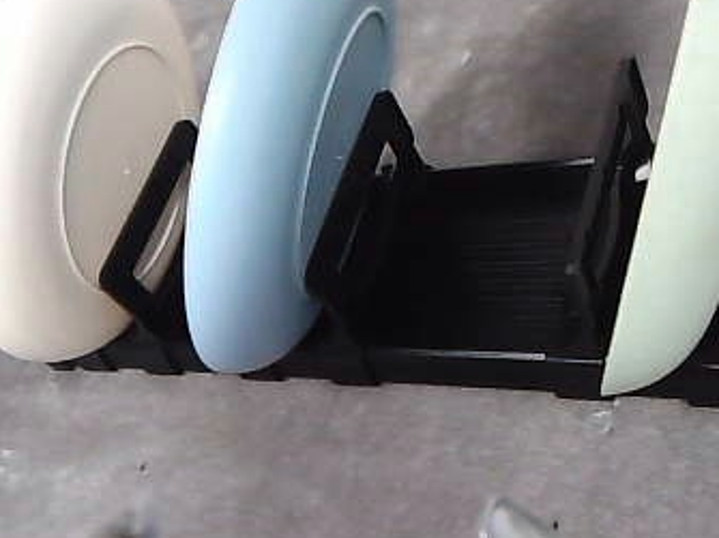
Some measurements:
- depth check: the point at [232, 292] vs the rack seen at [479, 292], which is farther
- The rack seen at [479, 292]
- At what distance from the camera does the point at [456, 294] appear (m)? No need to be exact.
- About 0.44 meters
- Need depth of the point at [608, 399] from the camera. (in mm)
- About 382 millimeters
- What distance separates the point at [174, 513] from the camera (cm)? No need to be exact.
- About 45 centimeters
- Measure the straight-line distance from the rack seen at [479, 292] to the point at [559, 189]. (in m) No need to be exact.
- About 0.06 meters
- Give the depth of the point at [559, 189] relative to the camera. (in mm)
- About 446 millimeters
